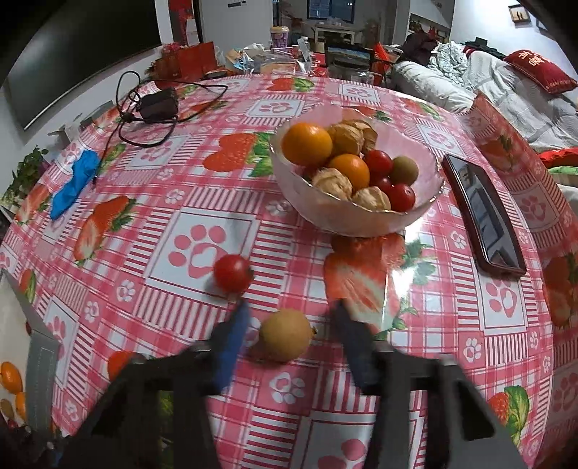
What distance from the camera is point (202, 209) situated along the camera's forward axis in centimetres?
16.9

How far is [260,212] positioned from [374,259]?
0.294ft

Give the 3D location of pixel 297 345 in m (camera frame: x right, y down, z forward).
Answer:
(0.003, 0.047, 0.098)

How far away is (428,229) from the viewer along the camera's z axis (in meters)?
0.159

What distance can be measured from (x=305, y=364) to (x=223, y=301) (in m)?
0.061

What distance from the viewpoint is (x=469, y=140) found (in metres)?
0.265

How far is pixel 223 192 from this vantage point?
0.179m

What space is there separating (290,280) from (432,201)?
0.329 feet

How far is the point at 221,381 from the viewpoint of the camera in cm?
6.5

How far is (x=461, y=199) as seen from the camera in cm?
17.5

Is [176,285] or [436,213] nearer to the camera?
[176,285]

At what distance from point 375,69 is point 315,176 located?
7.506 ft

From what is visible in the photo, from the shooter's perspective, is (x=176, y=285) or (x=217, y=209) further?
(x=217, y=209)

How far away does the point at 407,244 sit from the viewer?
0.151m

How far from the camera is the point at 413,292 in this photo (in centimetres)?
13.0

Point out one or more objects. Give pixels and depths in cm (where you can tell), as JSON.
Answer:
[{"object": "round yellow-brown fruit", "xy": [285, 336], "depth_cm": 9.7}, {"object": "cherry tomato", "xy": [233, 272], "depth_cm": 12.0}, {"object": "blue cloth", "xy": [74, 184]}, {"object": "dark phone", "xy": [484, 213]}, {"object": "glass bowl", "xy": [361, 220]}]

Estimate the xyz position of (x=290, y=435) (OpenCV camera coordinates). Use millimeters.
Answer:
(0, 100, 86)

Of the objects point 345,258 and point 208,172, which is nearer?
point 345,258
